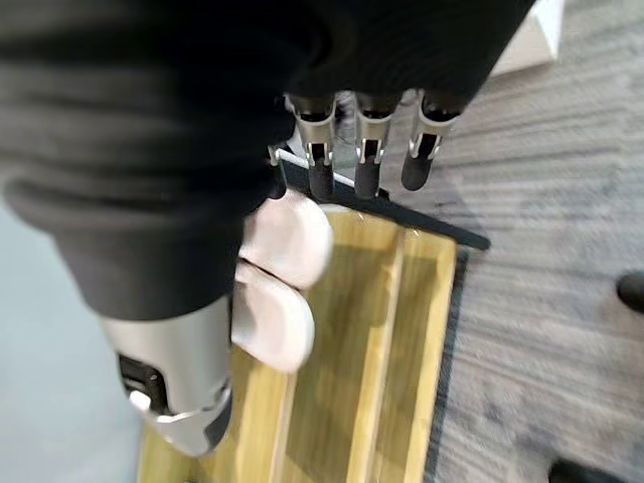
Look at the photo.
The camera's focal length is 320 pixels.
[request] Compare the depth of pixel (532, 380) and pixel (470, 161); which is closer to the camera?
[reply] pixel (532, 380)
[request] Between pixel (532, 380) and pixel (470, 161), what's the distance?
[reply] about 16.6 in
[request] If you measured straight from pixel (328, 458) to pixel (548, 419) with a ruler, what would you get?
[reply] about 14.3 in
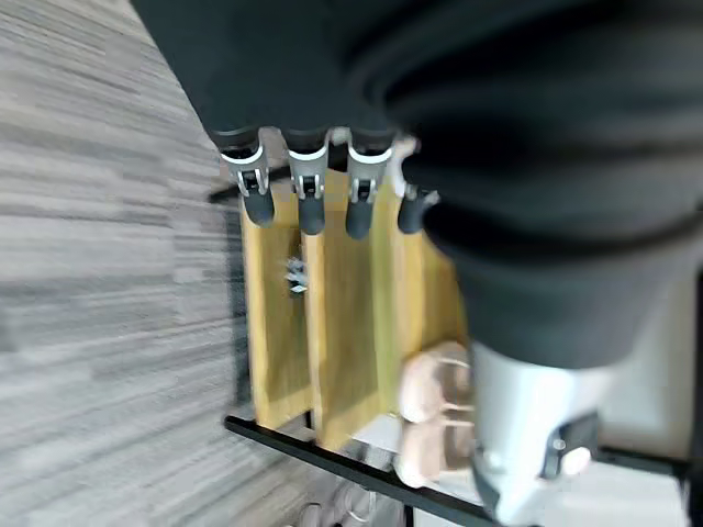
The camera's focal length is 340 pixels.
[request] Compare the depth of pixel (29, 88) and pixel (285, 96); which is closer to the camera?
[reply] pixel (285, 96)
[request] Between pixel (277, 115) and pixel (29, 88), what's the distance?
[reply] about 26.4 in
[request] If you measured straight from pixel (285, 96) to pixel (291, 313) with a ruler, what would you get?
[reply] about 27.5 in
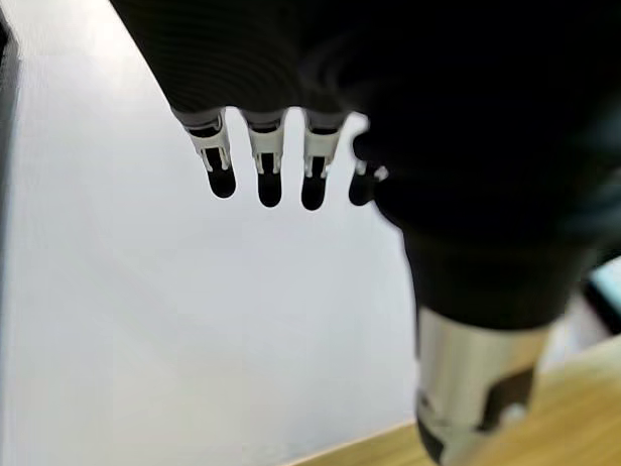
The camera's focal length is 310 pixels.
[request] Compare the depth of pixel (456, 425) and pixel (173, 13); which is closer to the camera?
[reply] pixel (173, 13)
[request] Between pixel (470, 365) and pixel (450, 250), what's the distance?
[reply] about 1.3 in
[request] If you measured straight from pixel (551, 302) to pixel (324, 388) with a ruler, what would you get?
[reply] about 5.4 in
